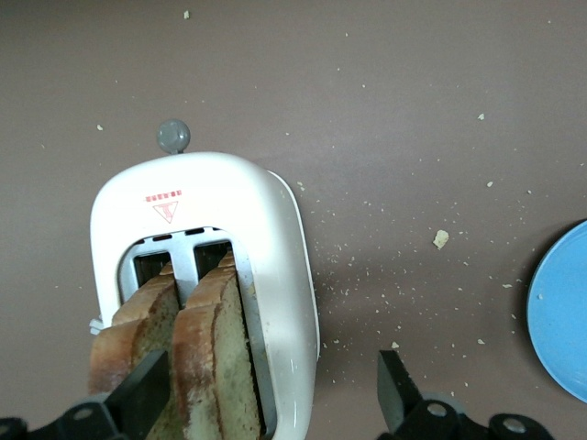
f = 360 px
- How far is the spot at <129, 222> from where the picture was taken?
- 226 mm
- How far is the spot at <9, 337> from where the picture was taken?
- 411 mm
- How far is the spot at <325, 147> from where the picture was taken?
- 377 mm
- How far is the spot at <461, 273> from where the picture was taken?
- 371 mm
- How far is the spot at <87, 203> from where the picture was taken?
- 399 mm
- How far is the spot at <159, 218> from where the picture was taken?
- 225 mm
